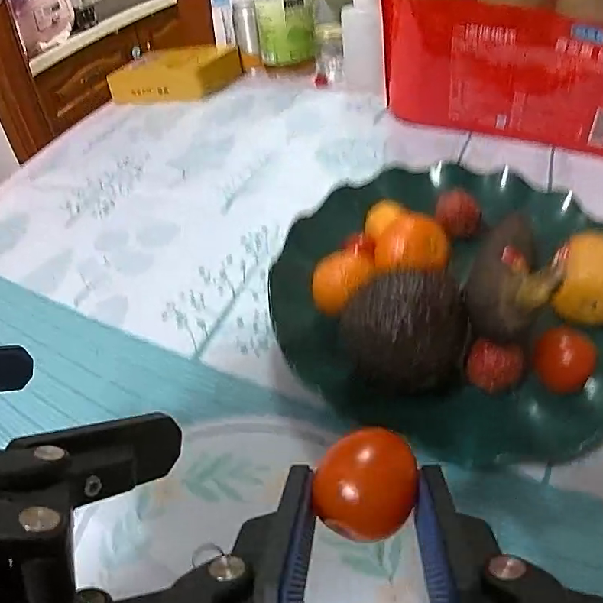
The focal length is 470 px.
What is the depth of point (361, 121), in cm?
44.4
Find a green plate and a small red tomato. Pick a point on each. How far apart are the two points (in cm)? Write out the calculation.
Green plate: at (466, 426), depth ≈ 22.6 cm
Small red tomato: at (364, 484), depth ≈ 10.3 cm
Difference across the image ≈ 5.1 cm
Depth difference = 22.6 − 10.3 = 12.3 cm
Distance = √(difference across the image² + depth difference²) = √(5.1² + 12.3²) = 13.3 cm
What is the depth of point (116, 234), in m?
0.35
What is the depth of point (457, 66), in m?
0.36
